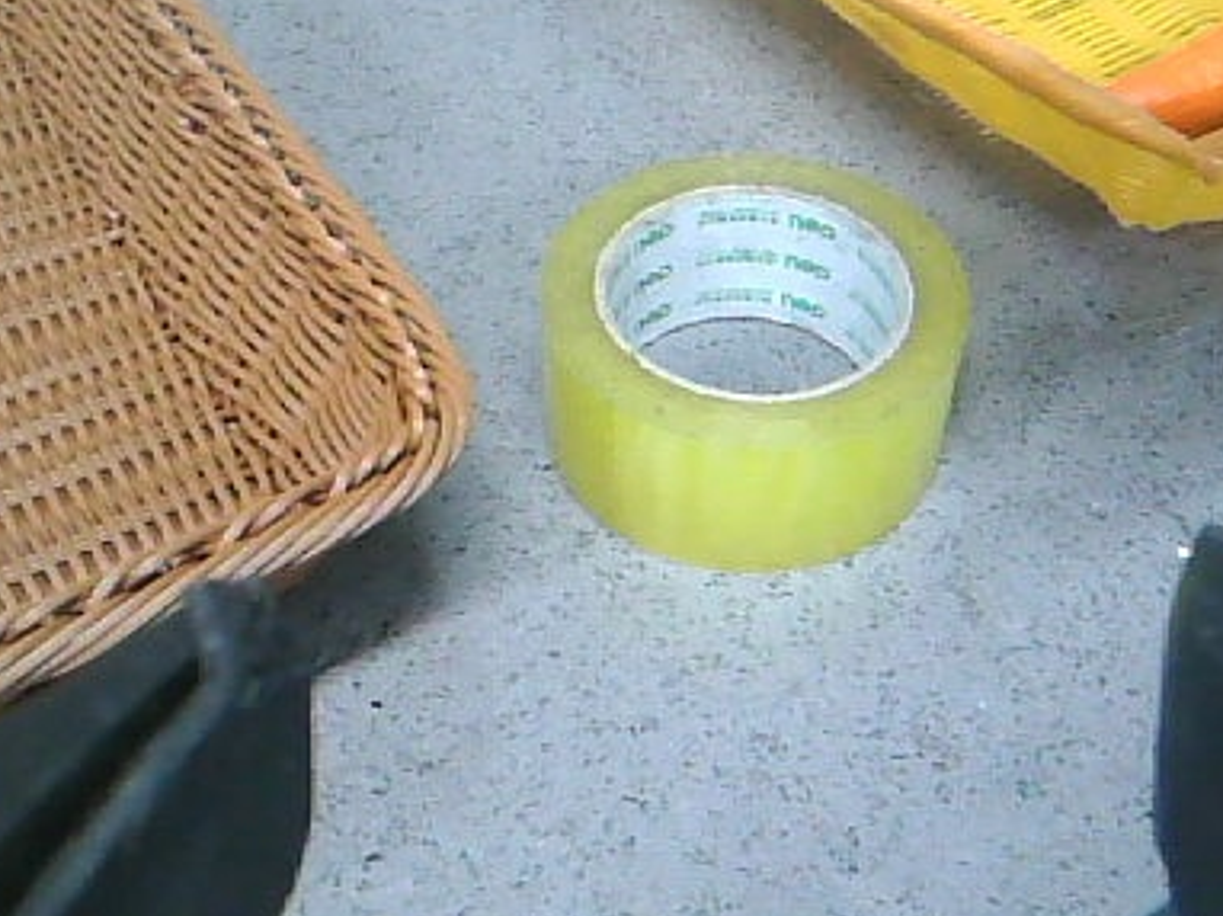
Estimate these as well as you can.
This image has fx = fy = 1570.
- Measure the width of the tape from the image.
- 10.0 cm
- Please give distance of the brown basket at (91, 353) from the tape at (718, 475).
- 17.3 cm
